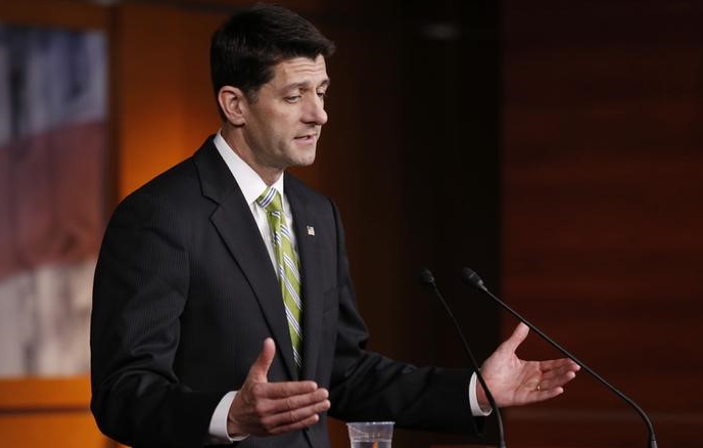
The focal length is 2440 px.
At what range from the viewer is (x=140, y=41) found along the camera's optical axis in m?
10.7

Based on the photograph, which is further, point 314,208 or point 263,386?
point 314,208

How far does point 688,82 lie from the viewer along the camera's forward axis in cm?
1017

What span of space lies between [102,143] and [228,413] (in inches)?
246

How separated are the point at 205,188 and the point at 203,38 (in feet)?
19.0

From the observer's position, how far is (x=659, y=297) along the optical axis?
10208mm

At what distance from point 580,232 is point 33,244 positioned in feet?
7.67

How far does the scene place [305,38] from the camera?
5.28 m

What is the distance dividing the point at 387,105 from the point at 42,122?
81.6 inches

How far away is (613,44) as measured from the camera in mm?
10385

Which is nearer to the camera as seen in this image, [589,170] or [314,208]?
[314,208]

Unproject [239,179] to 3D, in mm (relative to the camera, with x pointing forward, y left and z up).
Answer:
(5323, 245, 97)

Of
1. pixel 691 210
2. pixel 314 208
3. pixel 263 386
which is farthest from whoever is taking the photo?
pixel 691 210

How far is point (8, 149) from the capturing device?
10299 millimetres

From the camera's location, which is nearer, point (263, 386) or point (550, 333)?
point (263, 386)

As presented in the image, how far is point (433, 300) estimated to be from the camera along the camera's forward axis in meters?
11.8

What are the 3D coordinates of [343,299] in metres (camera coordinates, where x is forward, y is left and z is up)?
(5.74, 0.02, -0.18)

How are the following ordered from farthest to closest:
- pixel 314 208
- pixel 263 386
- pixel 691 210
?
pixel 691 210
pixel 314 208
pixel 263 386

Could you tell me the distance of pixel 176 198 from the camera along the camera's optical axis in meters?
5.07

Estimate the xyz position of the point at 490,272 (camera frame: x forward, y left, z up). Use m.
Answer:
(11.82, -0.68, -0.24)

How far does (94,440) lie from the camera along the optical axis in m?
10.4

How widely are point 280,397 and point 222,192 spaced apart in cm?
116

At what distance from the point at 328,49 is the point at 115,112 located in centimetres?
529
